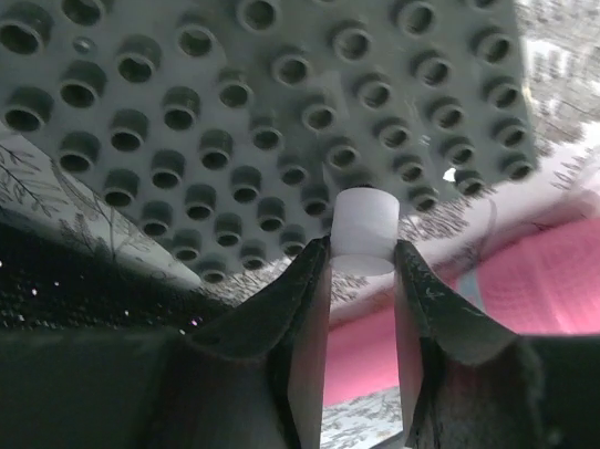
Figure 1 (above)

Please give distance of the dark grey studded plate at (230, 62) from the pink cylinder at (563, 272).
Roughly 5.3 in.
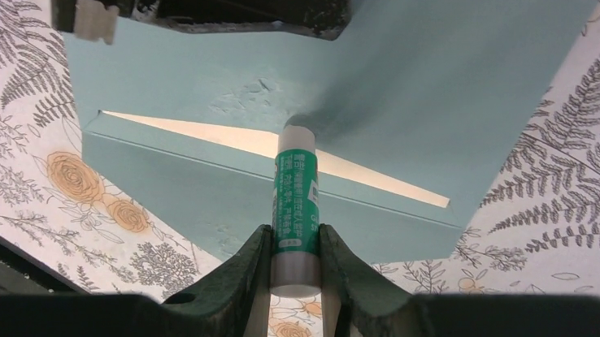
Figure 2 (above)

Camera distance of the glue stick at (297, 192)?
Roughly 5.6 in.
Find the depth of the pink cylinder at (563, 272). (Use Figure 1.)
Roughly 6.8 in.
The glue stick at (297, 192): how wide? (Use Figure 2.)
Roughly 0.7 in.
